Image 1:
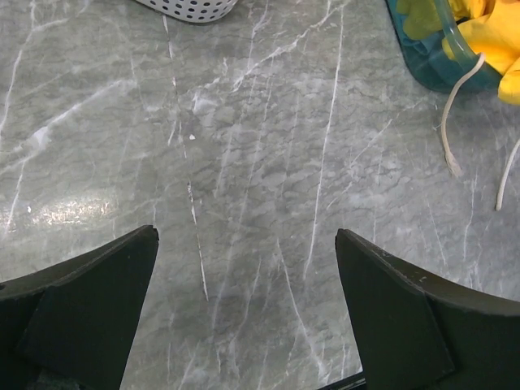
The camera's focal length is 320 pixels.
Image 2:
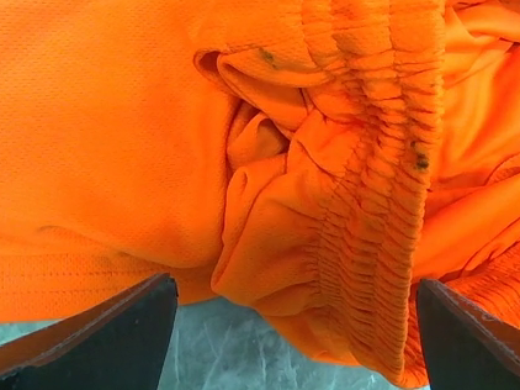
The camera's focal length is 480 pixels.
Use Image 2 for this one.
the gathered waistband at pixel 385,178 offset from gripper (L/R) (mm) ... right: 28
